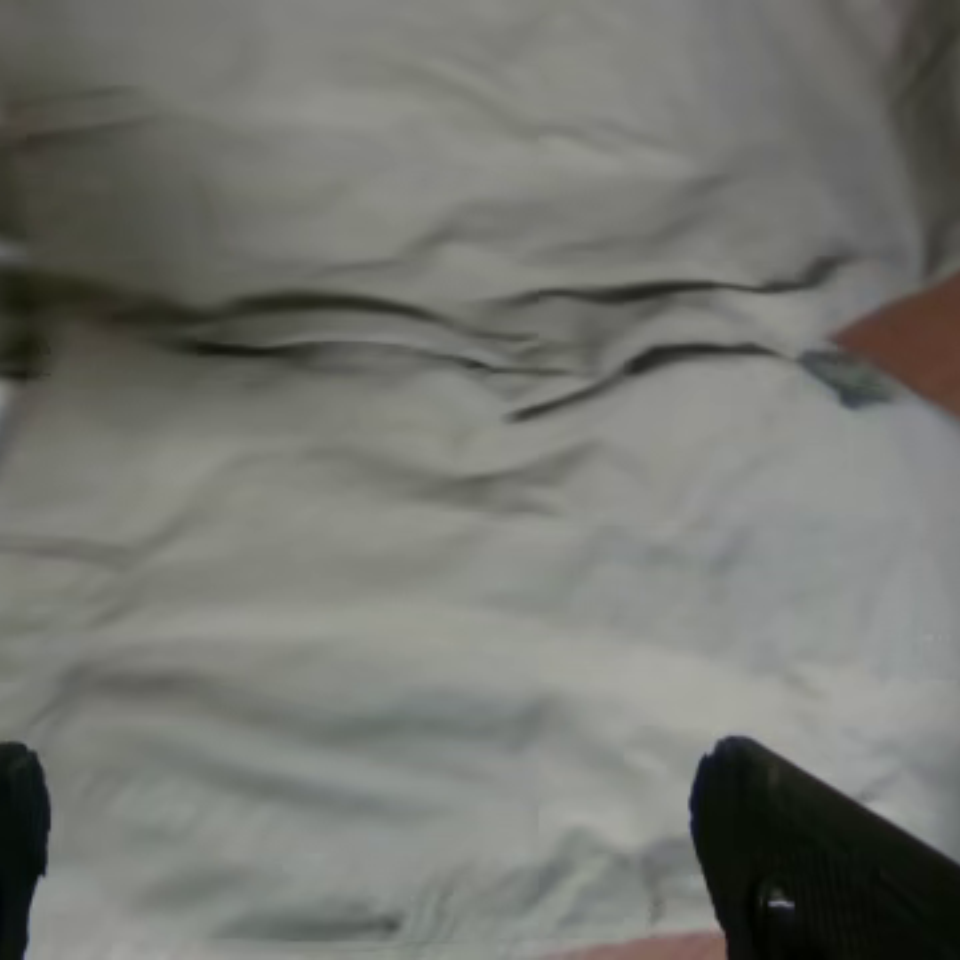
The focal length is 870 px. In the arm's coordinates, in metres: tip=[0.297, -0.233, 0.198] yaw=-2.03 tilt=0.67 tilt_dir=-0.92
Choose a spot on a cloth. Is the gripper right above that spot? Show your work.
Cloth: pixel (449, 534)
Where the gripper would land: (166, 659)
Offset right in the picture ≈ 0.102 m
Offset up in the picture ≈ 0.045 m
Picture right, in the arm's axes = (cos(yaw), sin(yaw)) = (cos(-2.03), sin(-2.03)) = (-0.443, -0.896)
Picture up, in the arm's axes = (-sin(yaw), cos(yaw)) = (0.896, -0.443)
Move = offset right × picture right + offset up × picture up = 0.102 × (-0.443, -0.896) + 0.045 × (0.896, -0.443) = (-0.005, -0.111) m
Goal = tip + move = (0.297, -0.233) + (-0.005, -0.111) = (0.292, -0.344) m
Distance to move = √((-0.005)² + (-0.111)²) = 0.111 m
Lined up (within 0.02 m)? 0.111 ≥ 0.02, so no
